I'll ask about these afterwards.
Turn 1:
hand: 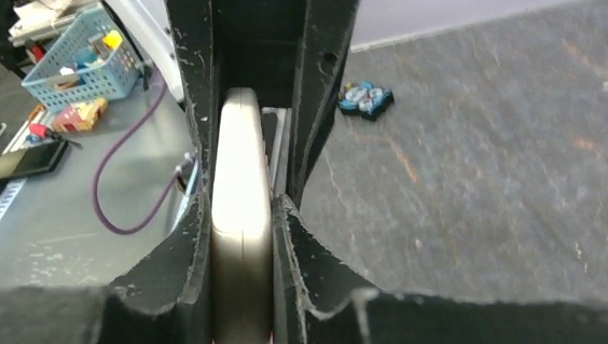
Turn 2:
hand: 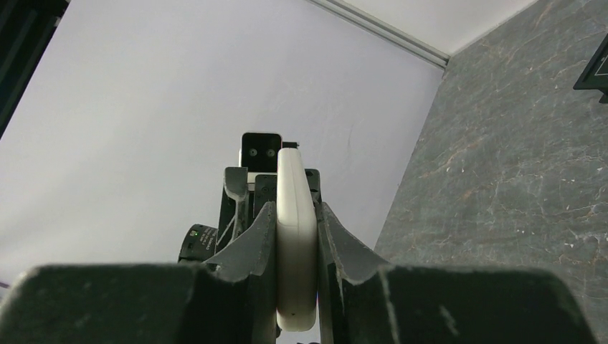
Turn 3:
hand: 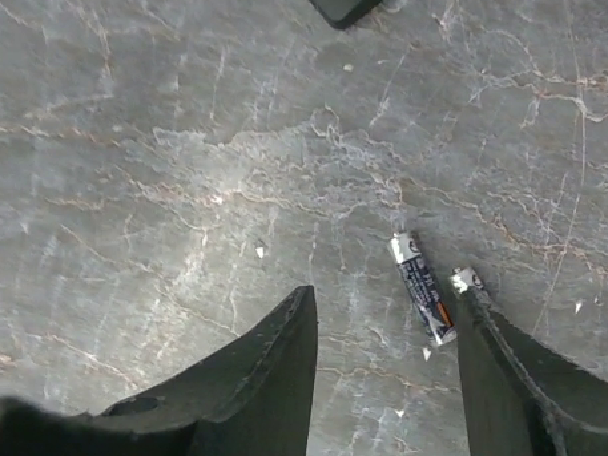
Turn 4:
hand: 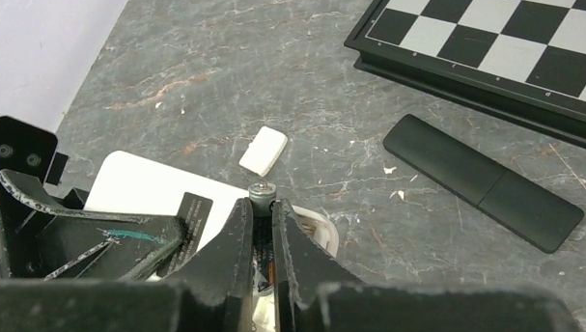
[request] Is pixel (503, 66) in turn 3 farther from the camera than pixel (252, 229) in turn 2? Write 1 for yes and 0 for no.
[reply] 1
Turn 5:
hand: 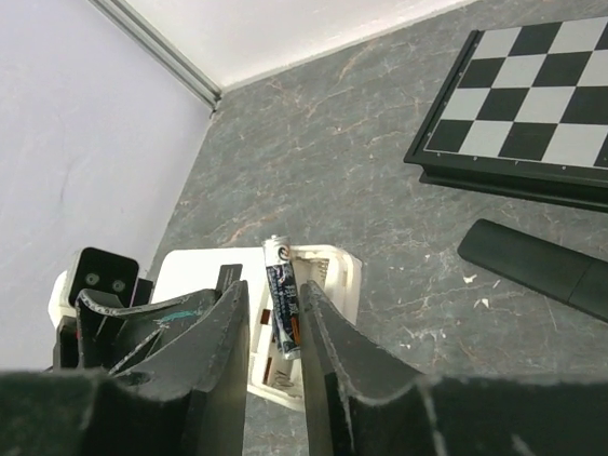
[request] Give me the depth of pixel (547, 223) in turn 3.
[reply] About 19.8 cm.
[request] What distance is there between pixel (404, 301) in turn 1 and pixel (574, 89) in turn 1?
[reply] About 61.3 cm.
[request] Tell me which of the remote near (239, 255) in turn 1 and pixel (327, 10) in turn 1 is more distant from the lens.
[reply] Pixel (327, 10) in turn 1.
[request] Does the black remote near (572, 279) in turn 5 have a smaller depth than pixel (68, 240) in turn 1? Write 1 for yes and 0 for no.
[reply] 1
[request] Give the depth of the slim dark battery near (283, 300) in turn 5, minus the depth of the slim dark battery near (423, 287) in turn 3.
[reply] -4.5 cm.
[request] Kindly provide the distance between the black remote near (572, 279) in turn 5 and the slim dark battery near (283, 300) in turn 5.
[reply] About 26.7 cm.
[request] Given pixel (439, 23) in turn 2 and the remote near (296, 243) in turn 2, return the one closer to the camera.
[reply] The remote near (296, 243) in turn 2.
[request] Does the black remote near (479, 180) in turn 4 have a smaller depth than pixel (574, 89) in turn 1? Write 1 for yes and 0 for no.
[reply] 1
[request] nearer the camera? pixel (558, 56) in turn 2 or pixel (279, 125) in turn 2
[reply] Pixel (558, 56) in turn 2.
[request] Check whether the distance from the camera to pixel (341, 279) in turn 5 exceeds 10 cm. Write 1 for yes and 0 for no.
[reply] 1
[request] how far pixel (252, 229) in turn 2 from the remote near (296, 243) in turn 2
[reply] About 1.7 cm.
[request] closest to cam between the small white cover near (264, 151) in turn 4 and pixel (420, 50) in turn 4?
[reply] Pixel (420, 50) in turn 4.
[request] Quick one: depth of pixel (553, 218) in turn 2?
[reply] About 34.0 cm.
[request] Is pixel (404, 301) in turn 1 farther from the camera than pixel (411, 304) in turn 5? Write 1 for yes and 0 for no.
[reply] 0
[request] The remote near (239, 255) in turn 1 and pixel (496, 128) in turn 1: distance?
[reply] About 50.3 cm.
